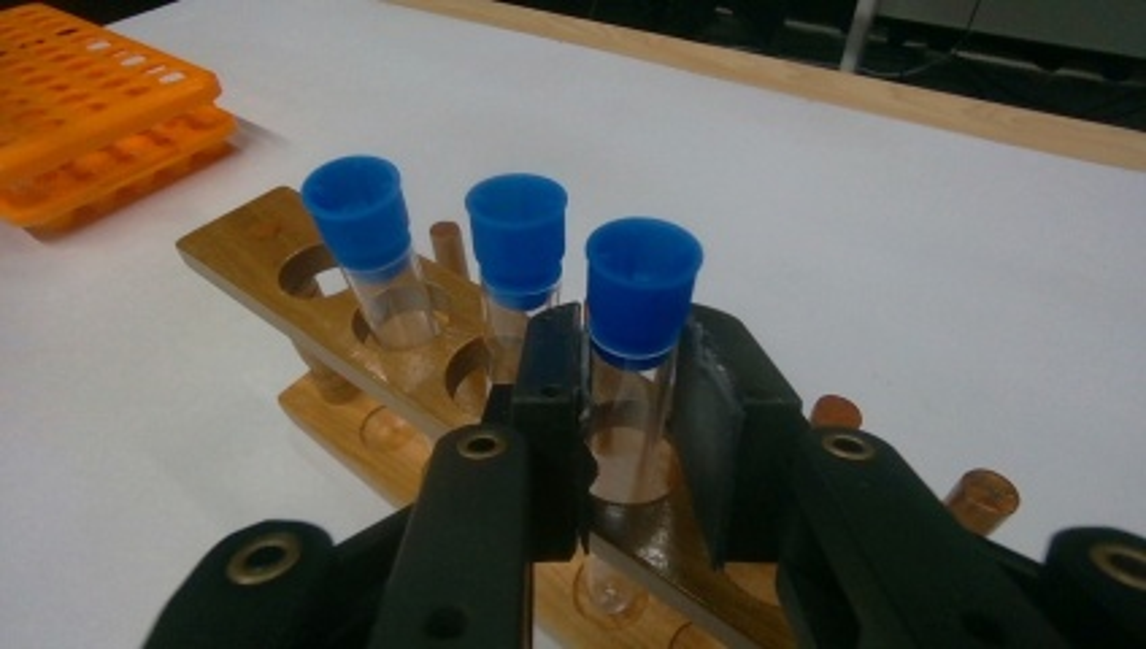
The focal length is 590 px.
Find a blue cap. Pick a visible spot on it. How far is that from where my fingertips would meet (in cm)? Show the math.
Where the fingertips would meet: at (618, 357), depth ≈ 11.2 cm
Blue cap: at (514, 204), depth ≈ 8.2 cm
Forward = object depth - fingertip depth = 8.2 - 11.2 = -3.0 cm
Right of the fingertips ≈ -1.7 cm
Down from the fingertips ≈ -2.3 cm
Straight-line distance = sqrt(forward^2 + right^2 + down^2) = sqrt((-3.0)^2 + (-1.7)^2 + (-2.3)^2) = 4.1 cm
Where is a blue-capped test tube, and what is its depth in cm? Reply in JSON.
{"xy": [352, 190], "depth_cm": 10.2}
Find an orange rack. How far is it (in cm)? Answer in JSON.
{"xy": [112, 123], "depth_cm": 29.8}
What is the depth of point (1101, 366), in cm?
21.9
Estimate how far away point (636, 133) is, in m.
0.36
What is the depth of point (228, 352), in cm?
24.5
